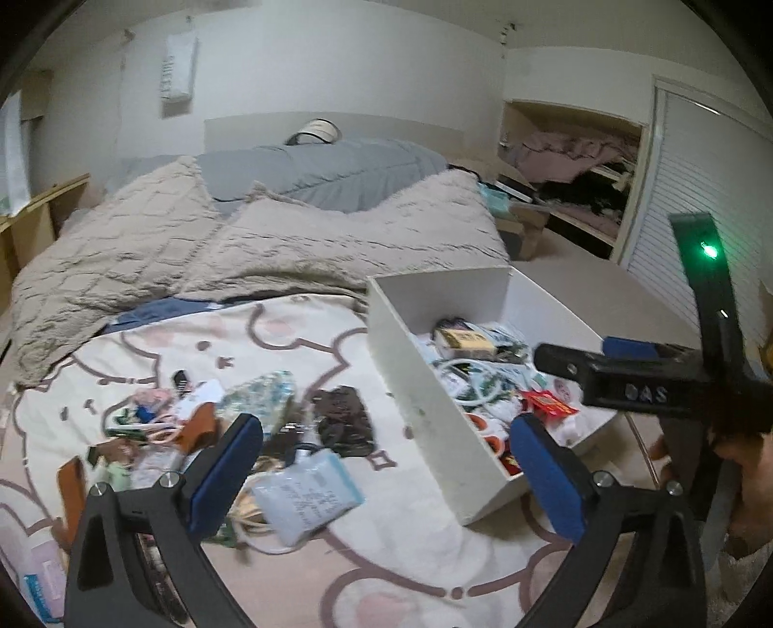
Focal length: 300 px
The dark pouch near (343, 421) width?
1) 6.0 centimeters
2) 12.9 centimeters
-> 1
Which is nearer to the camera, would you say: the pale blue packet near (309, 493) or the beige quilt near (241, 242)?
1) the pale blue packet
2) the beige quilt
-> 1
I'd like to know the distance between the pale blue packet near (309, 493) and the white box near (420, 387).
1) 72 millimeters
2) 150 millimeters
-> 2
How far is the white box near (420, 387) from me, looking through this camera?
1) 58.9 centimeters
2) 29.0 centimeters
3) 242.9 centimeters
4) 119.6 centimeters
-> 2
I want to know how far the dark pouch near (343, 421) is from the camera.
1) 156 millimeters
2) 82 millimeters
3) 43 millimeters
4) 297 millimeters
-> 4
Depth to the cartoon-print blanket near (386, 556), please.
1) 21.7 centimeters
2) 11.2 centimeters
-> 1
